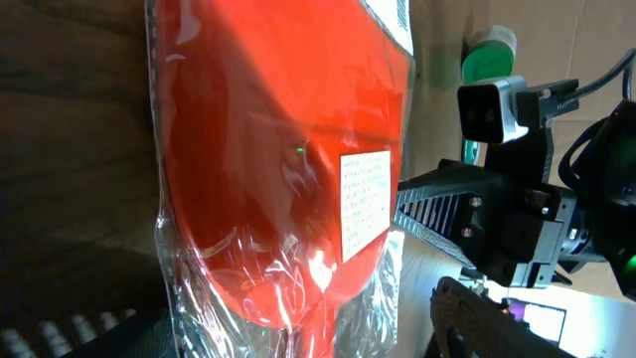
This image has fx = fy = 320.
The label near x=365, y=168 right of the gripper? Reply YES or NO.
YES
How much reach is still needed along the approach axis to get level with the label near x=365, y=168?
Around 2.0 in forward.
